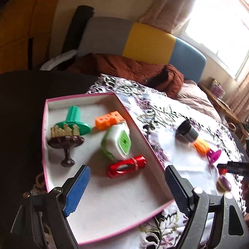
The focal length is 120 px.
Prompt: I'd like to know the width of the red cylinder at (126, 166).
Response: 0.024 m.

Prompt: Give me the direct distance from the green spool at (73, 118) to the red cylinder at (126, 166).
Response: 0.133 m.

